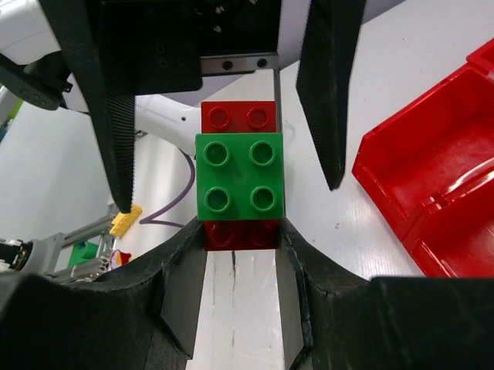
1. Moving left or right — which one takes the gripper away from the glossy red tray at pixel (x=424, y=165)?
Left
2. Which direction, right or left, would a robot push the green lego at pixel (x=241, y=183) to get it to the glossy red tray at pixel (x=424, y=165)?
Right
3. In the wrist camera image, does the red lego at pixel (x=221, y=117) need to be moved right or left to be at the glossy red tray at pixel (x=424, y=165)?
Right
